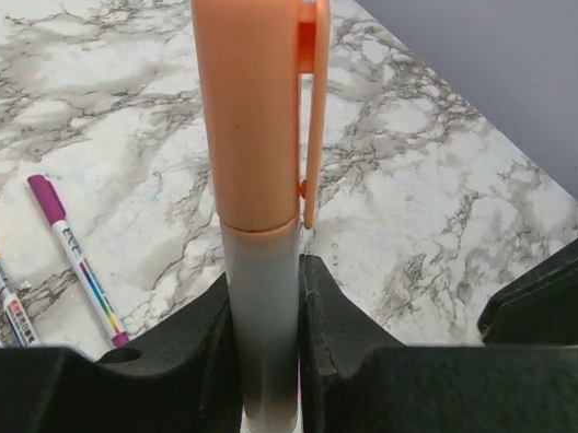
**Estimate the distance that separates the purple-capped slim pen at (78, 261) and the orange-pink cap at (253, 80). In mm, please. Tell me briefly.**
Somewhere around 299 millimeters.

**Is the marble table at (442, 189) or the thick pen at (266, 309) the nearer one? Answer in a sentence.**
It's the thick pen.

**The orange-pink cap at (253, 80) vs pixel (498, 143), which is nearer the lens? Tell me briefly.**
Closer: the orange-pink cap at (253, 80)

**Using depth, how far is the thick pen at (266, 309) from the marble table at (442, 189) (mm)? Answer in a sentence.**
They're about 480 millimeters apart.

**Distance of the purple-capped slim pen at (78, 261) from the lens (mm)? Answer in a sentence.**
I'd say 324 millimeters.

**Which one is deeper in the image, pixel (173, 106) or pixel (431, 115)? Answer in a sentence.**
Pixel (431, 115) is further.

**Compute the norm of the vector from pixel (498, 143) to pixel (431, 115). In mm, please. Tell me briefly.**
Just about 109 millimeters.

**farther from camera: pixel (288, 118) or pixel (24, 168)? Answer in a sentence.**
I think pixel (24, 168).

